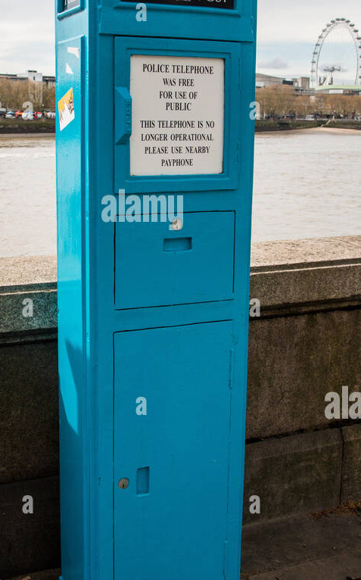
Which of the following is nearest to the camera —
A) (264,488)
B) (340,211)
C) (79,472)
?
(79,472)

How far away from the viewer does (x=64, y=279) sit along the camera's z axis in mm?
2789

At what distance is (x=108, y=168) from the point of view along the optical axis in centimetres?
243

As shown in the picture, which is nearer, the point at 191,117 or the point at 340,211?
the point at 191,117

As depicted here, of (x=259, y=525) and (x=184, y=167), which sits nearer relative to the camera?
(x=184, y=167)

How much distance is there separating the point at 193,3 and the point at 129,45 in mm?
293

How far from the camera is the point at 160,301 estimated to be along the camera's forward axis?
2.63 m

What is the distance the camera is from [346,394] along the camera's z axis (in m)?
4.14

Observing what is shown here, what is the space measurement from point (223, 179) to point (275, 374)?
157 cm

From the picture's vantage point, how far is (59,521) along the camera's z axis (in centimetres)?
348

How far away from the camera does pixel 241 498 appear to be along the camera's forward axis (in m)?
3.00

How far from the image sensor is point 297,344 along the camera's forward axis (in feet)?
12.9

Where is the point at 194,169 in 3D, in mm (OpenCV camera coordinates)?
(52, -438, 2584)

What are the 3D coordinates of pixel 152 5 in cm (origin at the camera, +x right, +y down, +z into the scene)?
(-10, -98, 239)

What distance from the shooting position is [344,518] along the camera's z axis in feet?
13.3

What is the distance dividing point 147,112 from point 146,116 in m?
0.01

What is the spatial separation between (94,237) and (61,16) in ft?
2.89

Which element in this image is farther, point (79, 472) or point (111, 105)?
point (79, 472)

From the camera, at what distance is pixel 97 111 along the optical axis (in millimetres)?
2377

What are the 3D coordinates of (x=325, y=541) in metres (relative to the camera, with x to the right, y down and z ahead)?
(0.75, 1.30, 3.83)

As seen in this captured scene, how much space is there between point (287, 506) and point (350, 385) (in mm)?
766

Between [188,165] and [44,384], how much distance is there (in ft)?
4.46

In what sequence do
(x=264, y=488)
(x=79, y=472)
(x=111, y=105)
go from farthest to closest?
(x=264, y=488) → (x=79, y=472) → (x=111, y=105)
